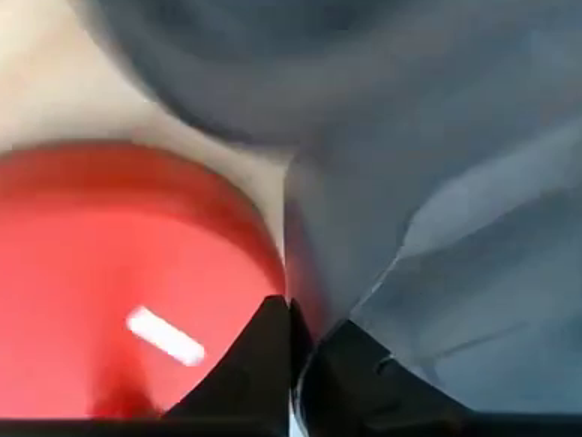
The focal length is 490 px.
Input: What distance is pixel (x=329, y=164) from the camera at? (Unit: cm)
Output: I'd estimate 18.6 cm.
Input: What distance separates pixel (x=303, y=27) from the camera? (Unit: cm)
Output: I'd say 15.2 cm.
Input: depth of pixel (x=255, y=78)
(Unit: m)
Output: It's roughly 0.159 m from the lens.
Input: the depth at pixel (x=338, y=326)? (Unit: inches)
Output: Close to 3.4 in.
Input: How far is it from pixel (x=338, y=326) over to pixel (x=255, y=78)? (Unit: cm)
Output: Somewhere around 9.9 cm.
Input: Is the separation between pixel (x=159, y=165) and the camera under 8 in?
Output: Yes
